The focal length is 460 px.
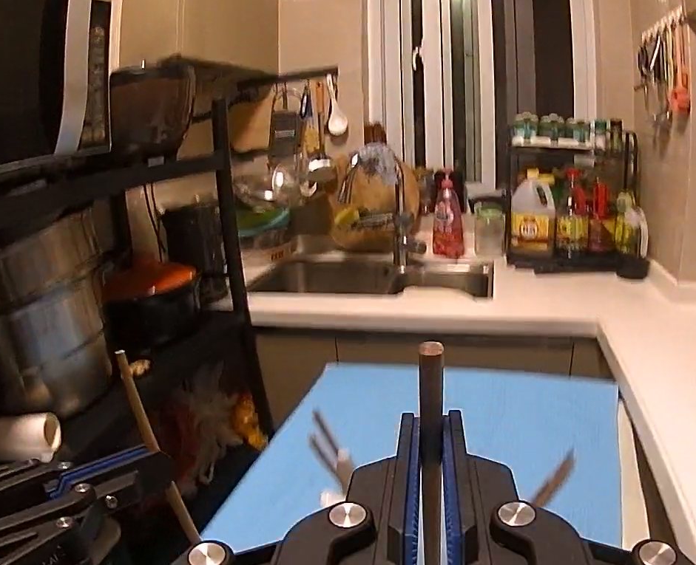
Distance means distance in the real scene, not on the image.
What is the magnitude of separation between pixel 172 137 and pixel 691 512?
1019 millimetres

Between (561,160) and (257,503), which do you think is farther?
(561,160)

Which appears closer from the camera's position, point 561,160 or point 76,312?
point 76,312

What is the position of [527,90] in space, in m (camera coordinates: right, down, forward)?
(0.570, -0.656, 1.335)

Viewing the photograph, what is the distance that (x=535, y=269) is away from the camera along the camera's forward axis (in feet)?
3.937

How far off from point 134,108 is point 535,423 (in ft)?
2.799

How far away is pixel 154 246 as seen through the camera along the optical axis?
1.158 meters

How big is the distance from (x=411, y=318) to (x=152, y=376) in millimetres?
546

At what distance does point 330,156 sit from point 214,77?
48.2cm

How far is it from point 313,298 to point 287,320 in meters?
0.100

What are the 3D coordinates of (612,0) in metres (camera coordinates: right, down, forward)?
(0.793, -0.950, 1.079)

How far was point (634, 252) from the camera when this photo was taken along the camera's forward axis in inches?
41.99

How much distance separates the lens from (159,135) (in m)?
0.798

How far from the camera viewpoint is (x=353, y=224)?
1.356 meters

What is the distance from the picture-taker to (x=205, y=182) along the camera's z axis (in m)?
1.446

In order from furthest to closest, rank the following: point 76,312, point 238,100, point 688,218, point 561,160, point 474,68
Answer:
point 238,100 → point 474,68 → point 561,160 → point 688,218 → point 76,312

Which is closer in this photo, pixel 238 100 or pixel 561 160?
pixel 561 160

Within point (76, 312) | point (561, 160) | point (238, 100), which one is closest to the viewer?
point (76, 312)

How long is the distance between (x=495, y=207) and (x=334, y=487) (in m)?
1.098

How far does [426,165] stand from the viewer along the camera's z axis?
152.7 cm

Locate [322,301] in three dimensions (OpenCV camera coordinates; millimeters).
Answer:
(-63, 46, 1100)

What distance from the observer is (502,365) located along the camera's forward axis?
0.931 metres

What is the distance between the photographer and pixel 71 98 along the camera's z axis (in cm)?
49.3
